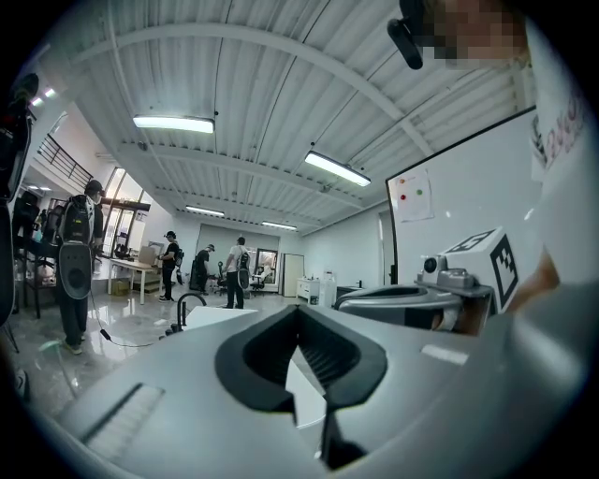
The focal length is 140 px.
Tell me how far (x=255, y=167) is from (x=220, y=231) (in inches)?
135.04

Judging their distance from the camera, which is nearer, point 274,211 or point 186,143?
point 186,143

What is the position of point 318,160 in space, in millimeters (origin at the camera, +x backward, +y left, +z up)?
(-1716, -283, 1046)

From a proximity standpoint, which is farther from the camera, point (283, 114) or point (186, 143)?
point (186, 143)

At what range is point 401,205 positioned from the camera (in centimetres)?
70.0

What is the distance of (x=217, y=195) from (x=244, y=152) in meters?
1.959

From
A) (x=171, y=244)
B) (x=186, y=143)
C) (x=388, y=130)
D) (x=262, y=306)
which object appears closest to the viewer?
(x=388, y=130)

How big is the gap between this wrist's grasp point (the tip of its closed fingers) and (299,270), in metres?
5.264

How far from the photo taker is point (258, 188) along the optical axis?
10.107ft

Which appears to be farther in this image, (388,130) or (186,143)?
(186,143)

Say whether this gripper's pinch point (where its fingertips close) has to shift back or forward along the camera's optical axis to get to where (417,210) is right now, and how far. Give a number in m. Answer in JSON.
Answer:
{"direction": "forward", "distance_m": 0.496}

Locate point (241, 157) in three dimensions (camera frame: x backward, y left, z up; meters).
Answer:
(-2.124, 0.955, 1.397)

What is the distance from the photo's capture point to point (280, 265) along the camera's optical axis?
5140 millimetres

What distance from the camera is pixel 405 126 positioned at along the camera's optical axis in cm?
111.0

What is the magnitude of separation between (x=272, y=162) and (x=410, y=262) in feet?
7.859

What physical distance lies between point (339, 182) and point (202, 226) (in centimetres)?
471.4

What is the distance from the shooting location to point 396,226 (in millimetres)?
720

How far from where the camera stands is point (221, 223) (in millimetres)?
4726

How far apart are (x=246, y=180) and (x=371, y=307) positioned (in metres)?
3.198

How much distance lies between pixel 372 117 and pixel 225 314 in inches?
108.91

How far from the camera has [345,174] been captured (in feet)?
6.357

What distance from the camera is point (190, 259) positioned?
4.294 metres

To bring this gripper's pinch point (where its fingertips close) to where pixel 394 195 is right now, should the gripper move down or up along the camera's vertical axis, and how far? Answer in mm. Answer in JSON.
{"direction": "up", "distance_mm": 319}

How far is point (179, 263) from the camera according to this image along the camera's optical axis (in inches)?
104.30

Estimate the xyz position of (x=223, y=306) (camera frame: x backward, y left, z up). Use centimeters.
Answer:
(-312.5, 185.1, -168.0)

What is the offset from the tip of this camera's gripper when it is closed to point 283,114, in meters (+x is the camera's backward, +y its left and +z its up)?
(-1.274, 0.178, 1.571)

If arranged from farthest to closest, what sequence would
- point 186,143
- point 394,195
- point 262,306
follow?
point 262,306 > point 186,143 > point 394,195
